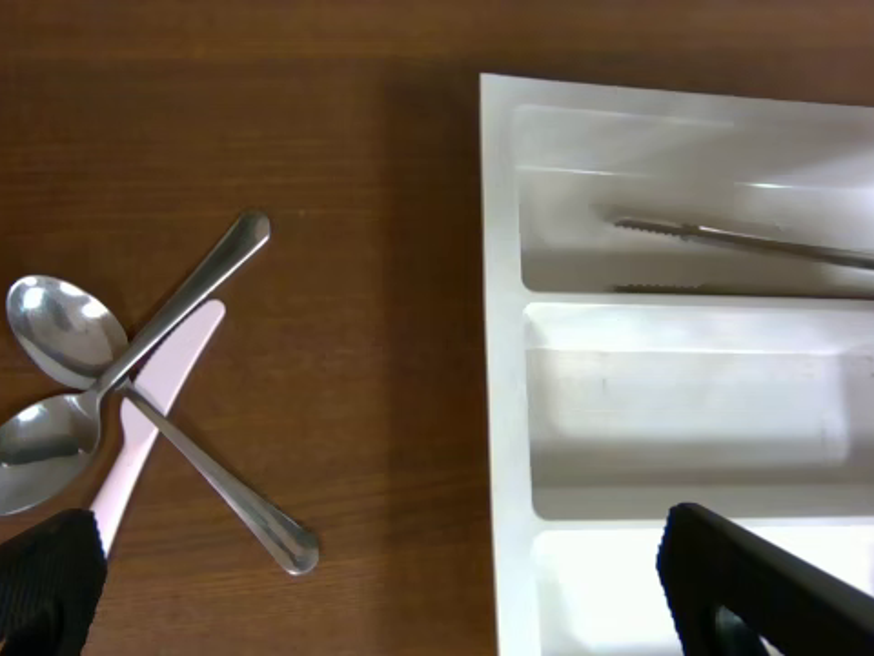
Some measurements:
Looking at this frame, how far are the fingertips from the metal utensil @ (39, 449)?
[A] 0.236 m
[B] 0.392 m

A

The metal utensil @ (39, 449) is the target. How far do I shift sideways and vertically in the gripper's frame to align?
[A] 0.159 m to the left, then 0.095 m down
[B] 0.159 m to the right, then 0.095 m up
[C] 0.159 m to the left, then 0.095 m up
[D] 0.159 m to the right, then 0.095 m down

A

